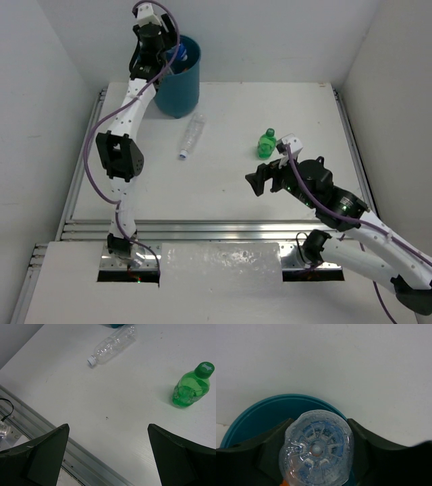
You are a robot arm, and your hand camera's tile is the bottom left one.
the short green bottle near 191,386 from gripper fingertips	25.5cm
